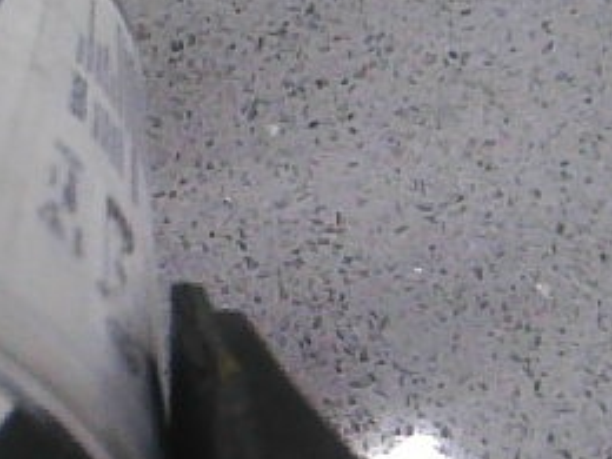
Need depth of the spot at pixel (523, 109) from the camera.
1: 58.0 centimeters
2: 30.6 centimeters

2: 30.6 centimeters

Looking at this photo, is the spot at pixel (208, 441) farther from the camera than the spot at pixel (370, 314)?
1: Yes
2: No

2: No

closest to cam between the spot at pixel (497, 424) and the spot at pixel (78, 118)?
1: the spot at pixel (497, 424)
2: the spot at pixel (78, 118)

2: the spot at pixel (78, 118)

